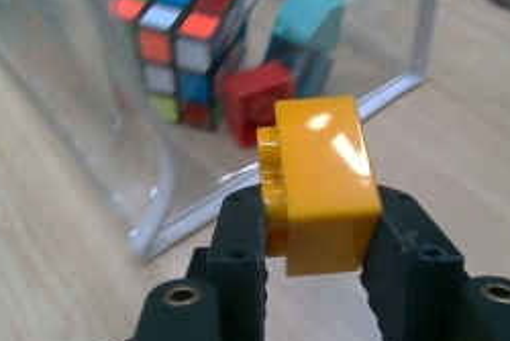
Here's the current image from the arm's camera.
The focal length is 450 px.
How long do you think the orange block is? 0.04 m
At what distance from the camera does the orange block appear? 0.09 m
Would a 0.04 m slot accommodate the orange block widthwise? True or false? true
